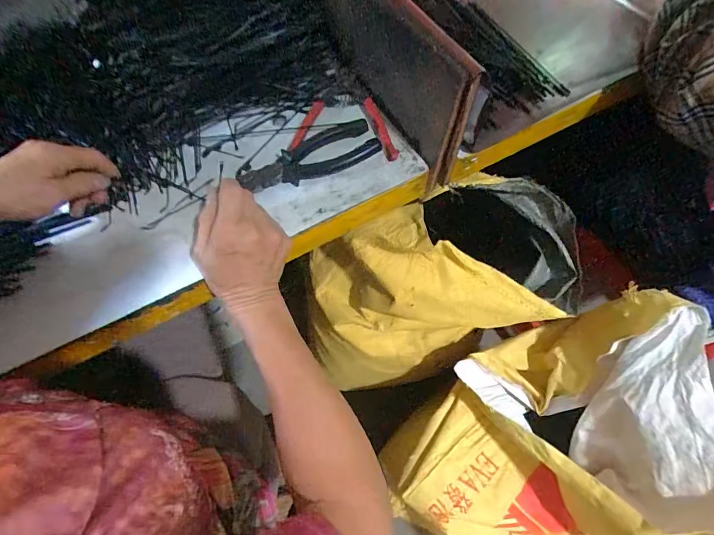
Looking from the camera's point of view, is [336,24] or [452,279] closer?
[336,24]

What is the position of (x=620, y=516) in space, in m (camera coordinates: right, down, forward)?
(0.285, 0.271, 0.433)

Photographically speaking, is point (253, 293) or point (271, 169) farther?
point (271, 169)

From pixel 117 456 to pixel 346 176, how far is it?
1.011 feet

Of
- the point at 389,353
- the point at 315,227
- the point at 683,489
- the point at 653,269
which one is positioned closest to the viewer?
the point at 315,227

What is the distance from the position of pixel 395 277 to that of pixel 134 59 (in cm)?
38.9

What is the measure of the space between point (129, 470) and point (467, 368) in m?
0.50

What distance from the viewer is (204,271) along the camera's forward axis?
1.125ft

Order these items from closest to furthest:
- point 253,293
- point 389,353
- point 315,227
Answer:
point 253,293 → point 315,227 → point 389,353

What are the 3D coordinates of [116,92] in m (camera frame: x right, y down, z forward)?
(-0.251, -0.183, 0.416)

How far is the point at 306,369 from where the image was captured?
33.2 centimetres

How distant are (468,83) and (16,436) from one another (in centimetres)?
39.0

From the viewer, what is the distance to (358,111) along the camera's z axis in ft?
1.46

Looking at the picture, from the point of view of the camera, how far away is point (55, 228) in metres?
0.39

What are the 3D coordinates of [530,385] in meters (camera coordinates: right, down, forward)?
(0.270, 0.184, 0.623)

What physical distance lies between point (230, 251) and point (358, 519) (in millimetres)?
220

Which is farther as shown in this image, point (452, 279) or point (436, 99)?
point (452, 279)

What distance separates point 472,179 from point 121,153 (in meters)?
0.43

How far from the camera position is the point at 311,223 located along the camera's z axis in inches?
15.44

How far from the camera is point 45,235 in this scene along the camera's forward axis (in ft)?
1.26

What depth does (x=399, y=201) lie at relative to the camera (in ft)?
1.43

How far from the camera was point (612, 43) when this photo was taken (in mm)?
521

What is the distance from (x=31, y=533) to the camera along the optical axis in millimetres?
156
